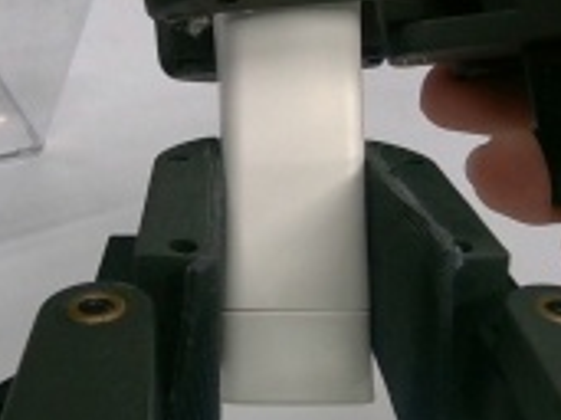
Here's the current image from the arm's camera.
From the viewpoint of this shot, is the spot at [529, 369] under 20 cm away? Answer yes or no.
Yes
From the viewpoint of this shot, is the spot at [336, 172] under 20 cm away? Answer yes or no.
Yes
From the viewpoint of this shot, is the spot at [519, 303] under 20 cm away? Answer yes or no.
Yes
